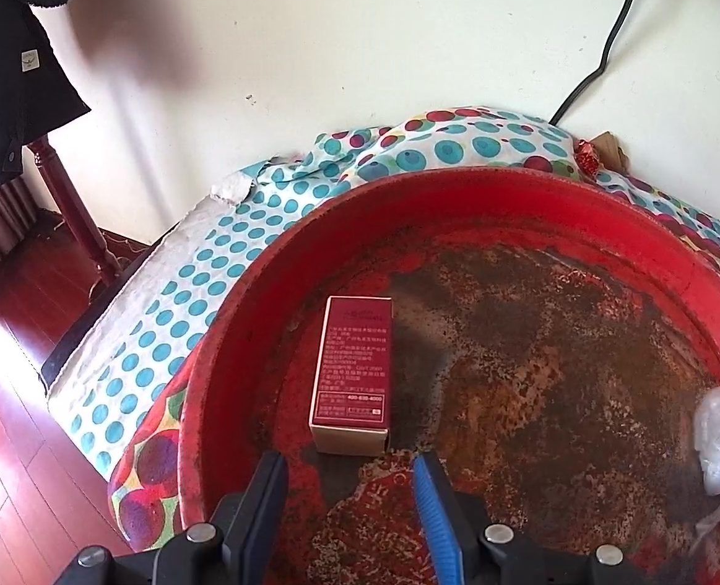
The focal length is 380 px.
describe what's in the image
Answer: A gripper with two fingers reaches toward a small dark red printed box on a worn, round red surface with a raised rim, set on polka-dot fabric by a white wall.
I'd like to know which is nearer the camera: point (358, 113) or point (54, 220).
Answer: Point (358, 113)
what is distance of the red box at (353, 384) to the camera
Answer: About 14.0 cm
What's the camera depth reading for the worn red basin at (480, 204)?
Answer: About 25.5 cm
How far away does point (160, 342) sit from the point where this was shot?
Answer: About 39.9 cm
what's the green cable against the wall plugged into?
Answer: The cable against the wall is black, not green, and no plug is visible.
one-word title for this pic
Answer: Workspace
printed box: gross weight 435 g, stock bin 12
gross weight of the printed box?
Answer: 435 g
